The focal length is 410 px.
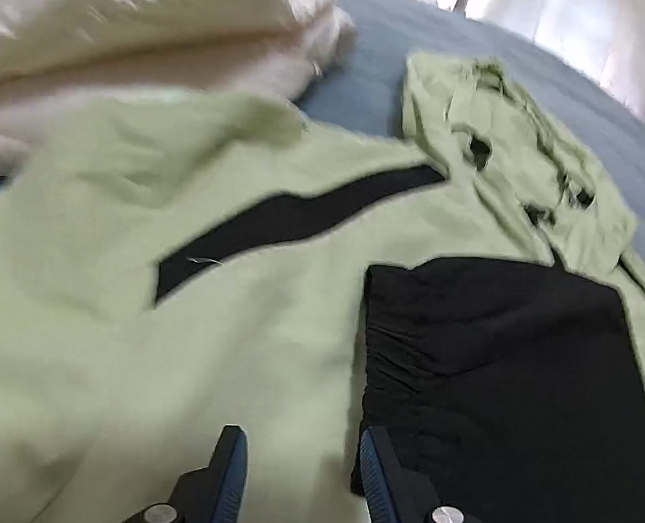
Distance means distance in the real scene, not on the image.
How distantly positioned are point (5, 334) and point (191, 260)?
0.083 m

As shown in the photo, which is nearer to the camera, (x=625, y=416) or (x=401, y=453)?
(x=401, y=453)

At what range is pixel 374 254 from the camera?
0.661 ft

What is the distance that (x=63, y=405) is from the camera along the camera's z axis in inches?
4.25

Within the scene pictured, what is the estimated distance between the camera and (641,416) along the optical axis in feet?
0.564

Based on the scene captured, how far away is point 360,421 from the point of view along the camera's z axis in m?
0.139

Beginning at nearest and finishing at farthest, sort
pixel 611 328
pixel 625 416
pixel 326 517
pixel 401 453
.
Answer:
pixel 326 517 < pixel 401 453 < pixel 625 416 < pixel 611 328

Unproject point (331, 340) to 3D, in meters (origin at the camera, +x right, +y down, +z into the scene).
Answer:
(0.004, 0.031, 0.160)

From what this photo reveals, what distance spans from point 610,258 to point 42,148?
394 millimetres

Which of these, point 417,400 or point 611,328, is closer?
point 417,400

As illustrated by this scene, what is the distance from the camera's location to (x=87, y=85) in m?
0.187

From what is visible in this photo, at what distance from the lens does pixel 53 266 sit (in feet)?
0.483

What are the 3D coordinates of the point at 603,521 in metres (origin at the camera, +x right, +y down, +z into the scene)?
(0.131, 0.108, 0.126)

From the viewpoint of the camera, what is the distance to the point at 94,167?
171mm

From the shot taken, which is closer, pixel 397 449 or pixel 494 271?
pixel 397 449

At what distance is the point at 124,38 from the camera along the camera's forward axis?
0.185 meters

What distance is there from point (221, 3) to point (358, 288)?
172 millimetres

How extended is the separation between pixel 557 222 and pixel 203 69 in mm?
265

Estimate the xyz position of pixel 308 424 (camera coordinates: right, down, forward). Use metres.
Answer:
(-0.004, 0.056, 0.134)

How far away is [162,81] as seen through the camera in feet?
0.653

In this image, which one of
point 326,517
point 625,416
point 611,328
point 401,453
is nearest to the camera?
point 326,517

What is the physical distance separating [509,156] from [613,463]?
265mm

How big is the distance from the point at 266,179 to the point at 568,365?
18.5cm
